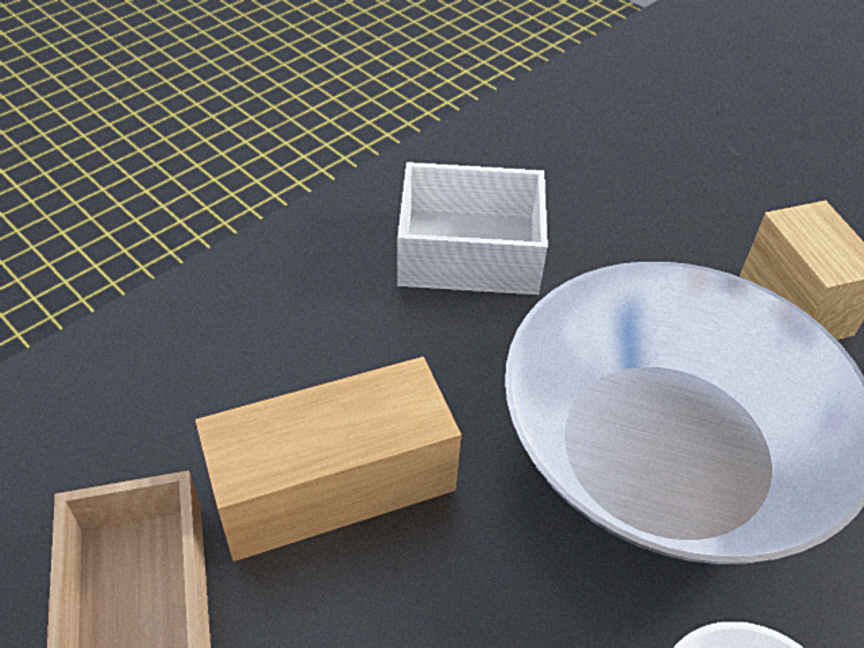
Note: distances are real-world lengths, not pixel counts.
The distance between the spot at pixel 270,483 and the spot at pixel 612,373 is 21.6 centimetres.
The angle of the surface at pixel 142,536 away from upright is 90°.
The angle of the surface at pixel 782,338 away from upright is 32°.
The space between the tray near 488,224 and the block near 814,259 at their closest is 13.2 centimetres.
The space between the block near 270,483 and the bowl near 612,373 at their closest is 2.6 centimetres.
